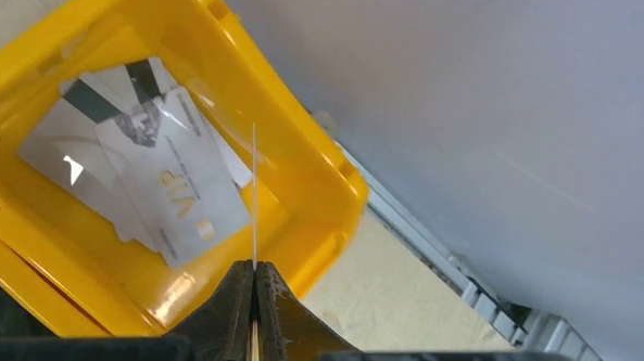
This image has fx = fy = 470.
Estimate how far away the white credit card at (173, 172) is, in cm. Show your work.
True size ≈ 8.7 cm
Endpoints: (139, 106), (212, 247)
Size in pixels = √((212 − 139)² + (247 − 106)²) = 159 px
Depth = focal length × true size ÷ size in pixels = 470 × 8.7 ÷ 159 = 25.7 cm
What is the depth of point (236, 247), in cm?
27.6
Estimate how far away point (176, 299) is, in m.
0.262
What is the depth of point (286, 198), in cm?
27.6
